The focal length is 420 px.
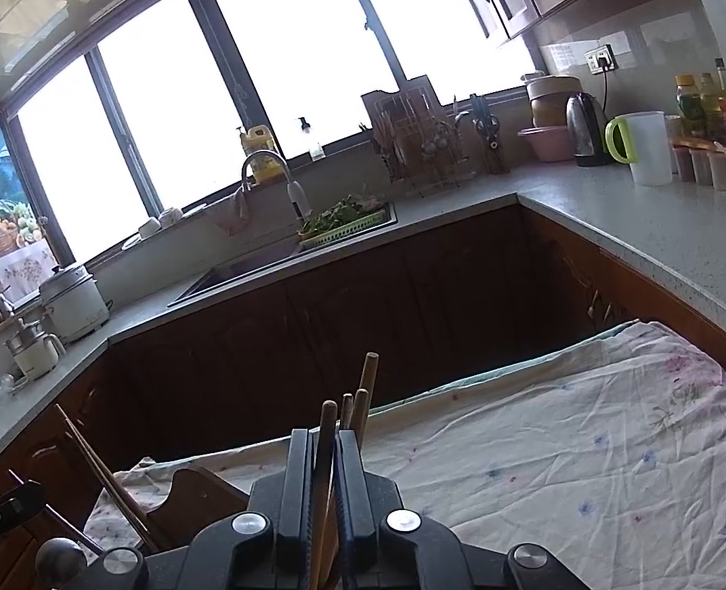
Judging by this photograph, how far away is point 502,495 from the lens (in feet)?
1.015

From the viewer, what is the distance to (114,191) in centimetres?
184.2

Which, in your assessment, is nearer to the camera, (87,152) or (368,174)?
(368,174)

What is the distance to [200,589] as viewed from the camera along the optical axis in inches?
2.01

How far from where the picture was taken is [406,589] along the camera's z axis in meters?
0.061

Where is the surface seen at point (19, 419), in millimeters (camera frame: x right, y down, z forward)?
(-936, 324, 816)

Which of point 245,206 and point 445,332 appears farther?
point 245,206

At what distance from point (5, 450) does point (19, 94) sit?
6.743ft

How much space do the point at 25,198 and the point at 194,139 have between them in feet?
3.446

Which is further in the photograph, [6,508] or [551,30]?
[551,30]

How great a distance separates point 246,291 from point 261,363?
247 mm

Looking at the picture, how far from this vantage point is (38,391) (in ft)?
3.241

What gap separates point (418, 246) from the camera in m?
1.141

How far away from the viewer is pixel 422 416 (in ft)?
1.434

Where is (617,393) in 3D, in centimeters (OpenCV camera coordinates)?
(26.1, 9.2, 35.7)

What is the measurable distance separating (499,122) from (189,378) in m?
1.410

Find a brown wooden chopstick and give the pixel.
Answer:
(324,457)

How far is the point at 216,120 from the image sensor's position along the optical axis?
1.742 meters
